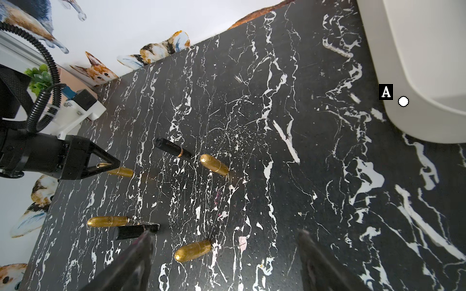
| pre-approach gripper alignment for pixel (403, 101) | 7.1 in right, 2.1 in up. |
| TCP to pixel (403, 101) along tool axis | 4.3 in. |
